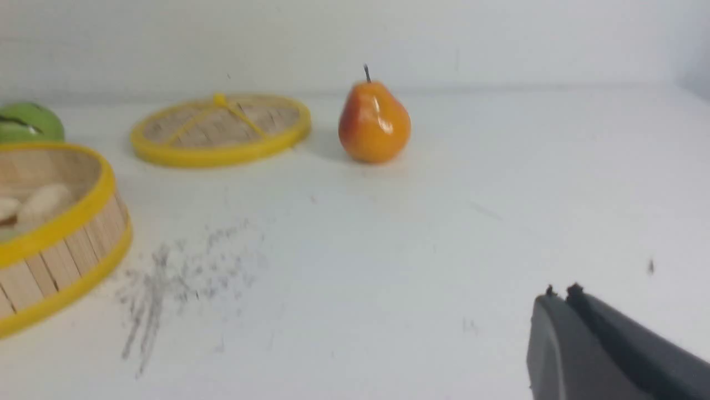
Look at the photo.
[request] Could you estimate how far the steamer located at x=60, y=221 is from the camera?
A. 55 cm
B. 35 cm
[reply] B. 35 cm
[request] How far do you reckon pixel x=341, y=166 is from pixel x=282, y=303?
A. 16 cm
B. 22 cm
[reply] B. 22 cm
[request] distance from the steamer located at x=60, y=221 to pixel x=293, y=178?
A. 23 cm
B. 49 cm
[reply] A. 23 cm
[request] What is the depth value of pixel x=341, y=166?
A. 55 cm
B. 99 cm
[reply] A. 55 cm
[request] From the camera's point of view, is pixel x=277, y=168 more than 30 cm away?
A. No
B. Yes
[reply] B. Yes
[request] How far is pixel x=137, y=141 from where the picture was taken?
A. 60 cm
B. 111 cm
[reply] A. 60 cm
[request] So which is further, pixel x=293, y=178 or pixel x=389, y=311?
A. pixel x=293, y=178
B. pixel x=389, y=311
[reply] A. pixel x=293, y=178
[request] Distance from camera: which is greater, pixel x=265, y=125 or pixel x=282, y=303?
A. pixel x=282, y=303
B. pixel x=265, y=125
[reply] B. pixel x=265, y=125
